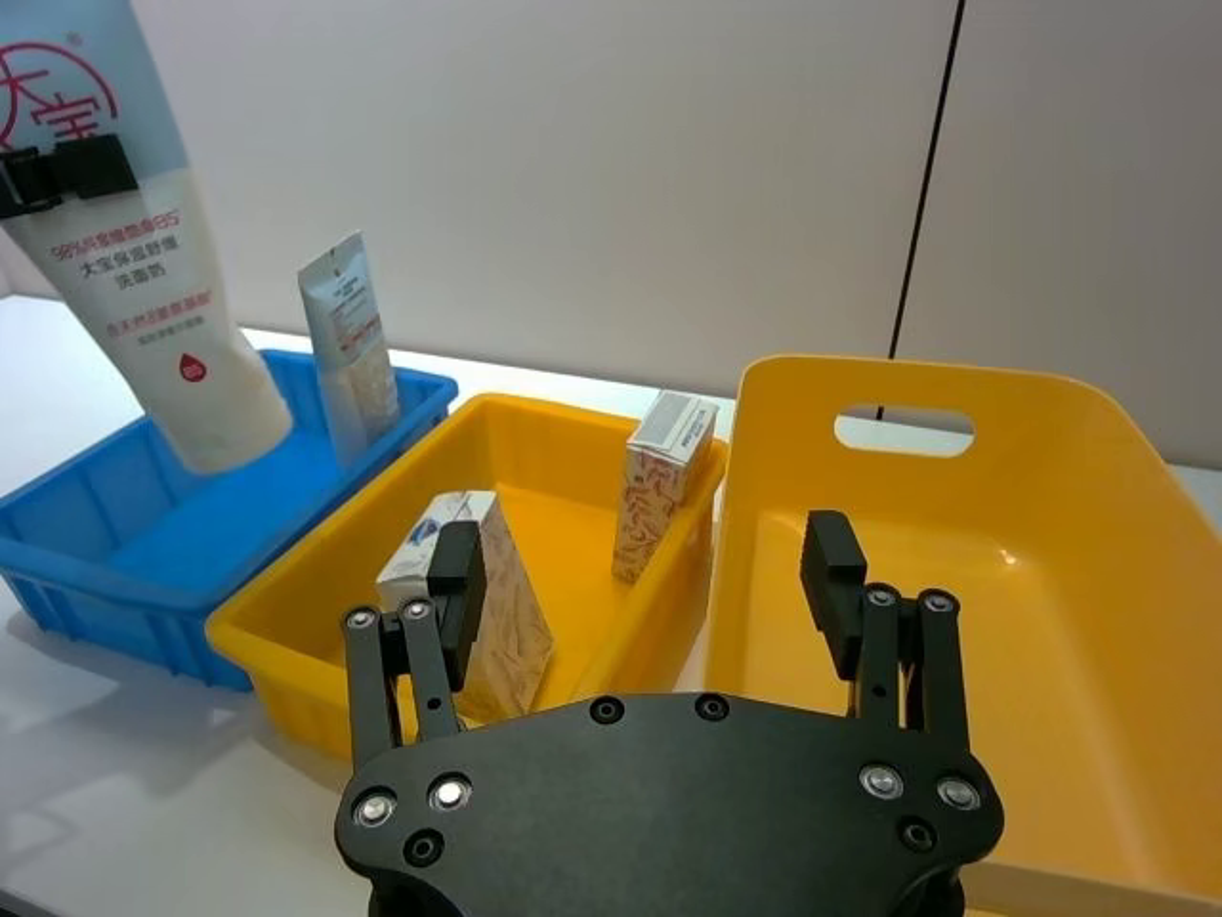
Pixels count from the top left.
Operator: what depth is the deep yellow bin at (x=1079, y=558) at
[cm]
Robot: 40.9
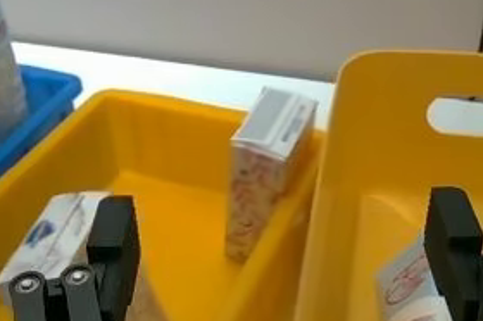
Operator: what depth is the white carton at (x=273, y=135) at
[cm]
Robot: 38.3
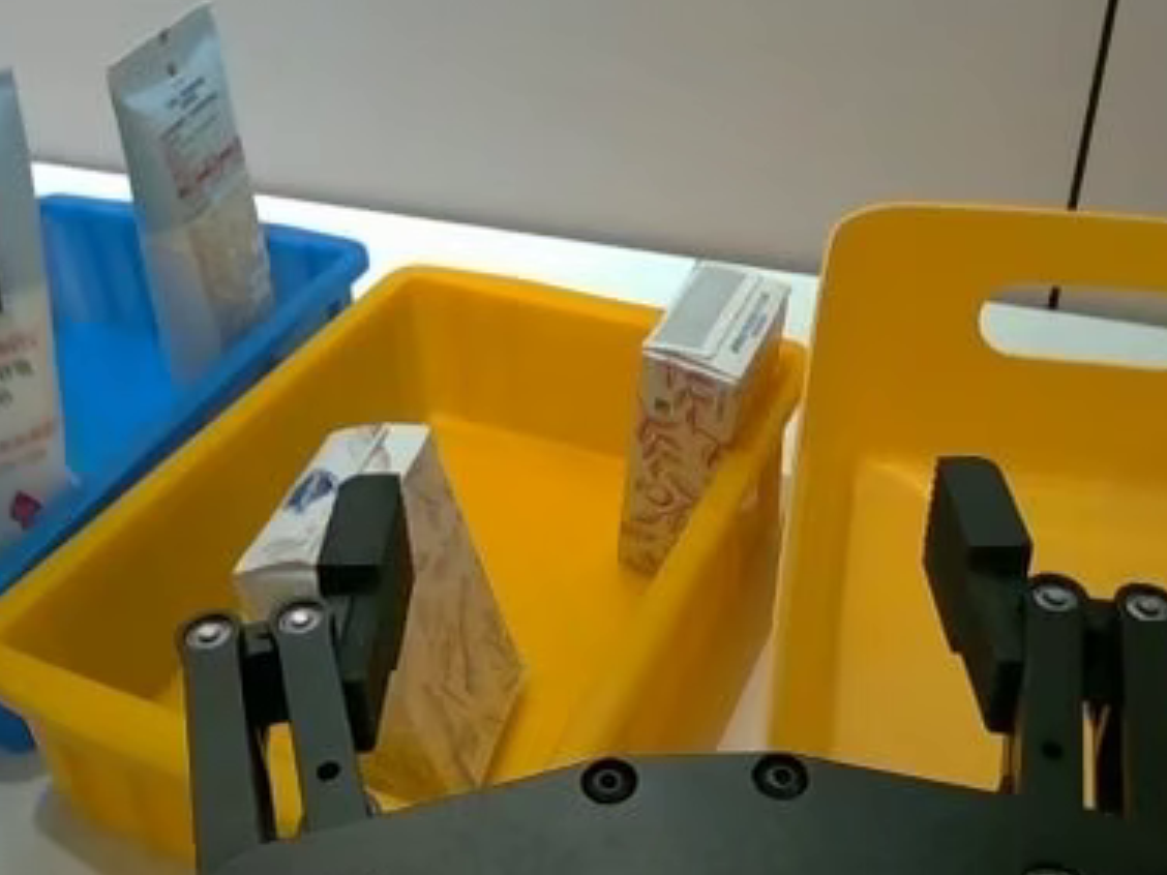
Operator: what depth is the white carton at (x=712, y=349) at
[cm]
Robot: 38.9
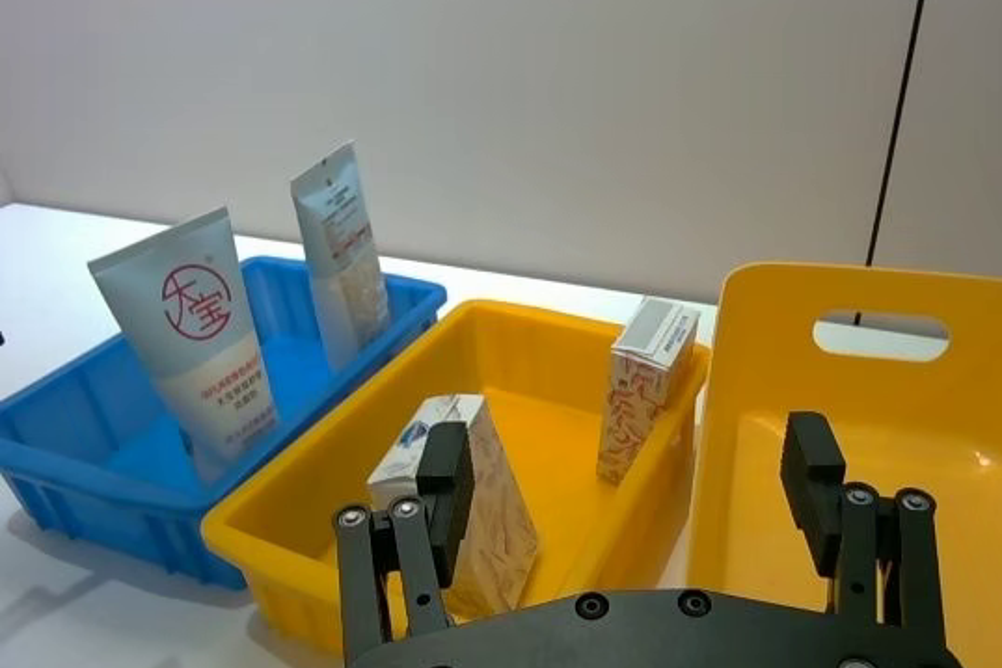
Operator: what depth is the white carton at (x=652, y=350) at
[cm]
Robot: 38.8
